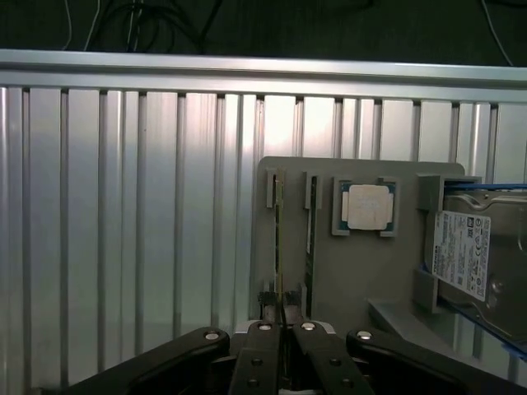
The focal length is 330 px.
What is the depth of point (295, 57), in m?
1.14
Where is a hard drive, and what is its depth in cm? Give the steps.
Pixel: (464, 255)
Edge pixels: (478, 188), (478, 322)
Span in the image = 322 − 188 = 134 px
Physical span ≈ 10.2 cm
Distance = focal length × physical span ÷ span in the image = 330 × 10.2 ÷ 134 = 25.1 cm
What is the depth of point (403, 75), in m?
0.33
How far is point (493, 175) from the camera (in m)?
0.33
